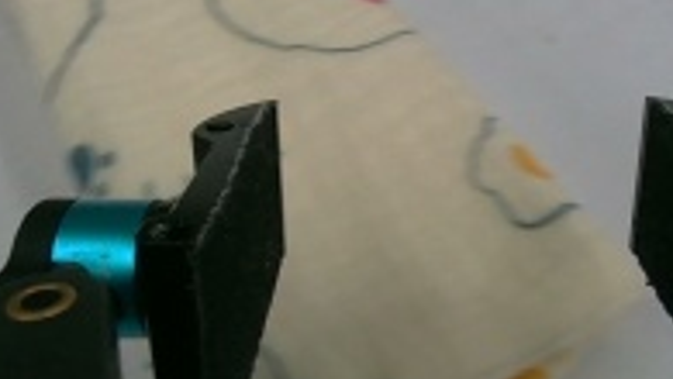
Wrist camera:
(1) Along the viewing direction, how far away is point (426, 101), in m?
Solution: approximately 0.136 meters
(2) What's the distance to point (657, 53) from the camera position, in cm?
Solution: approximately 16.3 centimeters
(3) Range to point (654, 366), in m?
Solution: approximately 0.129 meters
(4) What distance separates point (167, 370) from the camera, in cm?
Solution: approximately 7.1 centimeters
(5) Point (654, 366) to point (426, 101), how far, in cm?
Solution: approximately 6.1 centimeters
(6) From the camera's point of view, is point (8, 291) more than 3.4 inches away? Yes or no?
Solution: no
